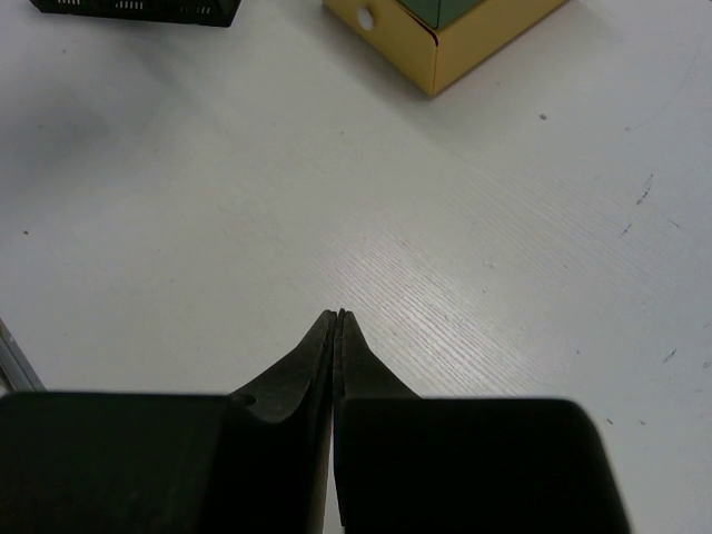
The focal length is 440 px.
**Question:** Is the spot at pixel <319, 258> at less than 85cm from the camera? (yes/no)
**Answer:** yes

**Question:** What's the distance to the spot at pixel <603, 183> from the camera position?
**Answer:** 37.2cm

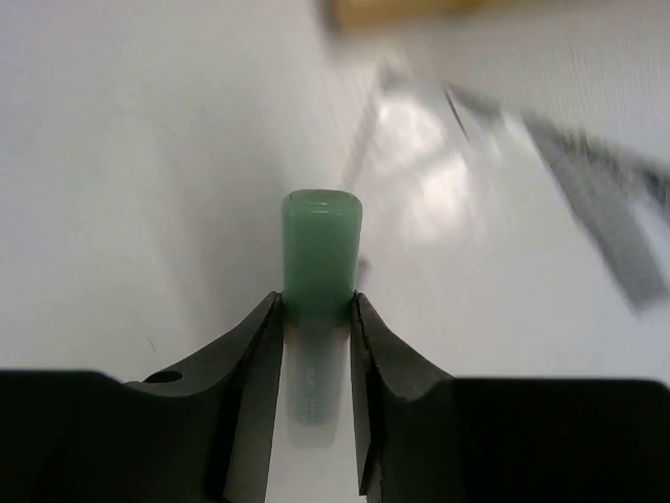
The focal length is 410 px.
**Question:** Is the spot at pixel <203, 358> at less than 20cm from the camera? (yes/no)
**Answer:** yes

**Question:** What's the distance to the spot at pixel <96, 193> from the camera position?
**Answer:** 26.7cm

